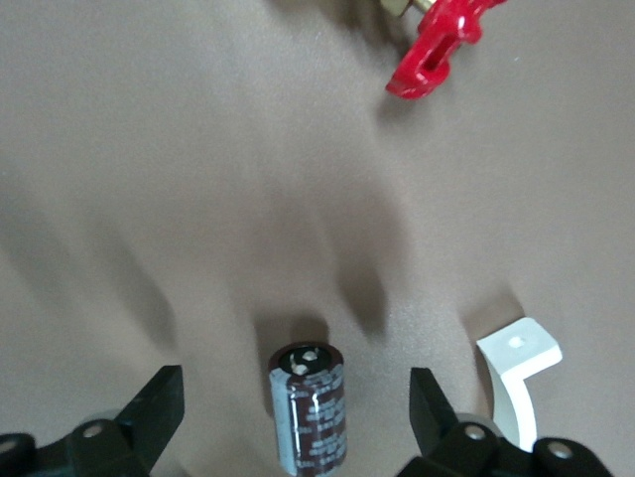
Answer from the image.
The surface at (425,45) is 4.0 centimeters above the table.
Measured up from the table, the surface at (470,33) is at 4.4 centimeters.
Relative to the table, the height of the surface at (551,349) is 2.5 centimeters.
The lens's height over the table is 15.1 centimeters.
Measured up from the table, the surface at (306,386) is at 2.9 centimeters.
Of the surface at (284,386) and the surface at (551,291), the surface at (551,291) is lower.
